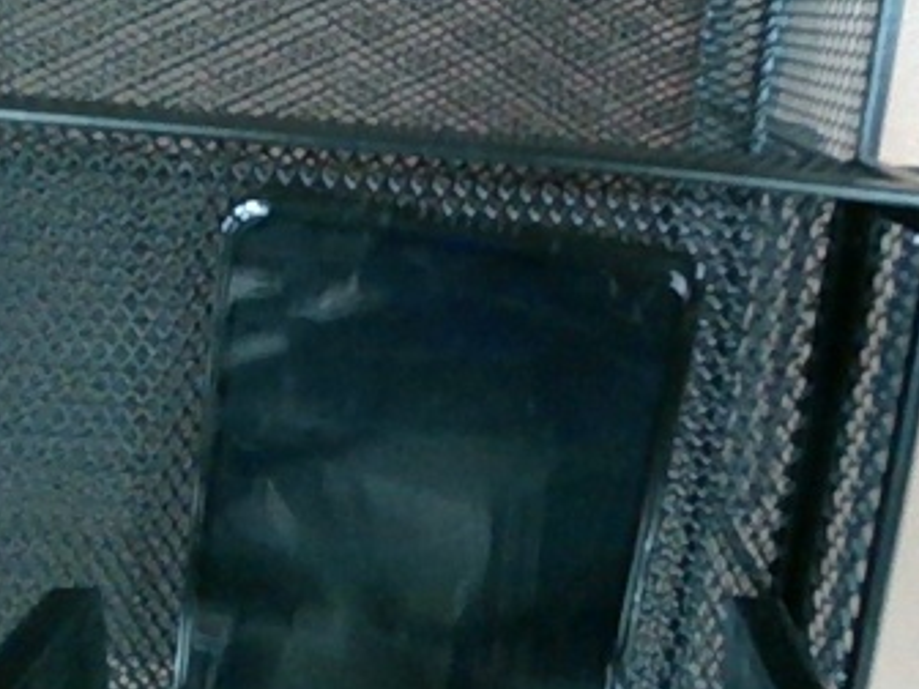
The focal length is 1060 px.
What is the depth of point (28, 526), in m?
0.304
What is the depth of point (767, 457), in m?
0.190
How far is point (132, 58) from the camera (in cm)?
28.1
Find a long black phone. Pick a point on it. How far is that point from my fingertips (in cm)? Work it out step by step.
Where the fingertips would meet: pixel (423, 622), depth ≈ 16.4 cm
Long black phone: pixel (417, 531), depth ≈ 16.7 cm
Forward = object depth - fingertip depth = 16.7 - 16.4 = 0.3 cm
Right of the fingertips ≈ -0.1 cm
Down from the fingertips ≈ -1.3 cm
Distance = √(forward² + right² + down²) = √(0.3² + (-0.1)² + (-1.3)²) = 1.3 cm
